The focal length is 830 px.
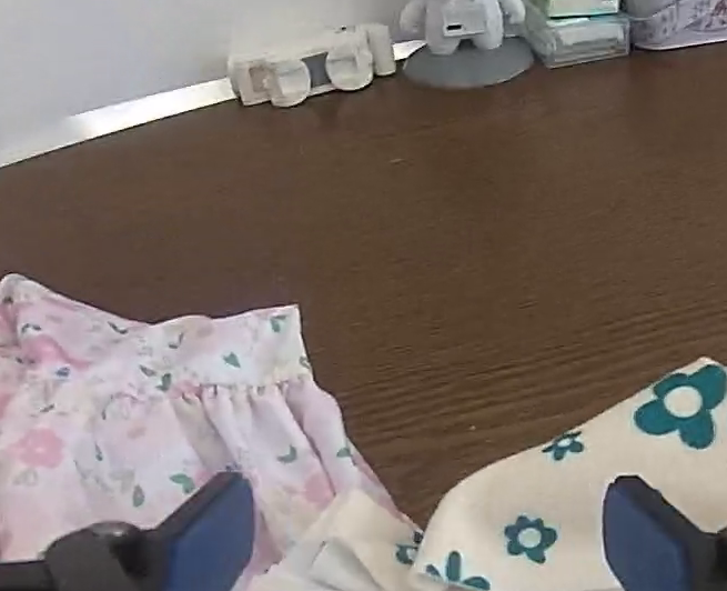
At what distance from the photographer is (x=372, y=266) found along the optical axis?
1.152 feet

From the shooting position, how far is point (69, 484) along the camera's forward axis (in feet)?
0.619

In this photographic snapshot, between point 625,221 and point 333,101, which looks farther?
point 333,101

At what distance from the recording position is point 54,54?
50.4 cm

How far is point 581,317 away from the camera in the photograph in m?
0.302

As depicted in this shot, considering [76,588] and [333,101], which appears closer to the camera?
[76,588]

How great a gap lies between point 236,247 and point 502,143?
14.5 centimetres

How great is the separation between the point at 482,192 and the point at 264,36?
0.222 meters

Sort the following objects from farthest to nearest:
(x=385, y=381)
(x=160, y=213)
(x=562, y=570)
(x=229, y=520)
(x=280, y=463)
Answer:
(x=160, y=213)
(x=385, y=381)
(x=280, y=463)
(x=562, y=570)
(x=229, y=520)

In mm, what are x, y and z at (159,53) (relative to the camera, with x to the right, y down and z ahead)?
(-136, -158, 518)

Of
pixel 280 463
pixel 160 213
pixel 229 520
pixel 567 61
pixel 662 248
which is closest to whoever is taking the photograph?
pixel 229 520

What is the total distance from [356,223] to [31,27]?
0.920ft

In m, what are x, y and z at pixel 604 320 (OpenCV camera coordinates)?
(0.089, 0.009, 0.299)

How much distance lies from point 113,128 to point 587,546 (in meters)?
0.437

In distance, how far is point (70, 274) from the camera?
0.391 metres

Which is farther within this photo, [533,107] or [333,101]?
[333,101]

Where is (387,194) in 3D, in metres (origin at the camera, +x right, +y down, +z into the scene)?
(0.011, -0.048, 0.395)

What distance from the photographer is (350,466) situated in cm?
22.8

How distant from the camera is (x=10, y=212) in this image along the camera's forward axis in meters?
0.461

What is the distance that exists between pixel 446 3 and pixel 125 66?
0.698 ft

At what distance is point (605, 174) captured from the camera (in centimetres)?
37.9

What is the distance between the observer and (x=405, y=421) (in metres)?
0.277

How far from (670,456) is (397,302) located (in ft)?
0.487
